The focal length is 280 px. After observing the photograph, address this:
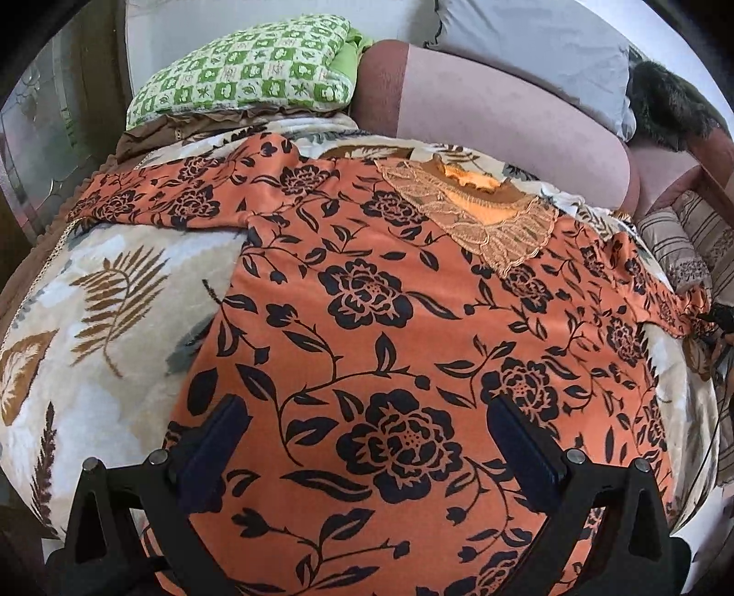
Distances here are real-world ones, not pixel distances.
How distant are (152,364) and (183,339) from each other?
0.108 feet

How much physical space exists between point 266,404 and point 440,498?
12.2cm

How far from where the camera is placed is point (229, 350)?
17.4cm

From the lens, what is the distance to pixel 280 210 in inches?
10.30

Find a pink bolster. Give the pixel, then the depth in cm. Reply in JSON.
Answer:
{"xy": [504, 119], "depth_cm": 42.5}

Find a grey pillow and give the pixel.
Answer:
(527, 41)

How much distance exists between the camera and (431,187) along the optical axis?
1.115 feet

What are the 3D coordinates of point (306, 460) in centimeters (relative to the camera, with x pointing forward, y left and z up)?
(14.5, 3.4, -8.4)

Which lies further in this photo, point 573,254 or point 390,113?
point 390,113

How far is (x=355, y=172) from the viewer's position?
1.111ft

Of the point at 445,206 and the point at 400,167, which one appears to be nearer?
the point at 445,206

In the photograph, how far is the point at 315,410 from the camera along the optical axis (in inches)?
6.43

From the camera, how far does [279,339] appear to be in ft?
0.612

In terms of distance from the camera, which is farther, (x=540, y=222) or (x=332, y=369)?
(x=540, y=222)

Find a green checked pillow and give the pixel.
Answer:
(247, 63)

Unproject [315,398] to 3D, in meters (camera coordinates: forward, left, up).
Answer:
(0.168, 0.031, -0.052)

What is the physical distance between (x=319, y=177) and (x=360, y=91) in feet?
1.069

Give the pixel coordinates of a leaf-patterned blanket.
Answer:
(92, 321)

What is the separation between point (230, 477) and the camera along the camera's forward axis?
0.435 feet

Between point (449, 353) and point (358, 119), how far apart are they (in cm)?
52.3

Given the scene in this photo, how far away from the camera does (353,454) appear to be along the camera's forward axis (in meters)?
0.152
